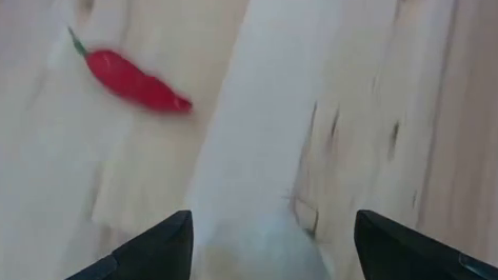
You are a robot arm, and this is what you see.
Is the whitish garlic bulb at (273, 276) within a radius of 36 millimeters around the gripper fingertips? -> yes
